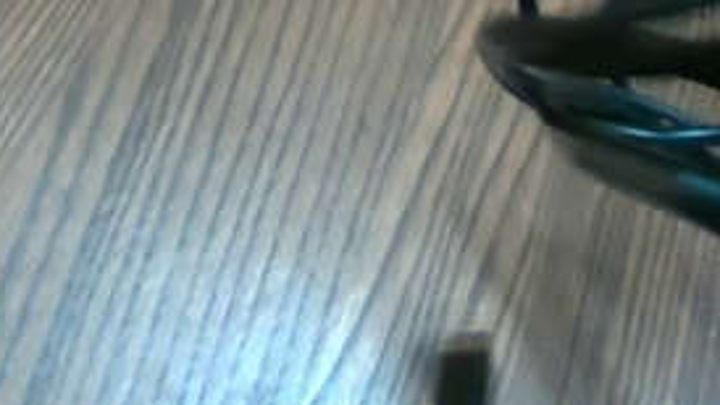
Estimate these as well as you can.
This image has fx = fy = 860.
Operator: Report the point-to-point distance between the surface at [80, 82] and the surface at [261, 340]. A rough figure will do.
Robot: about 12 centimetres
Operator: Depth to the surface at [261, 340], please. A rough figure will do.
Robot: about 27 centimetres
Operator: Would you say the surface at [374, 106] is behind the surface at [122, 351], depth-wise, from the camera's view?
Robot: yes
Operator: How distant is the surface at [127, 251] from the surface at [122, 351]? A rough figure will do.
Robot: about 3 centimetres
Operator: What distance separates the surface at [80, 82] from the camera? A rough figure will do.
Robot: about 30 centimetres
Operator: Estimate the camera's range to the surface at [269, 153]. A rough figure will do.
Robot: about 30 centimetres
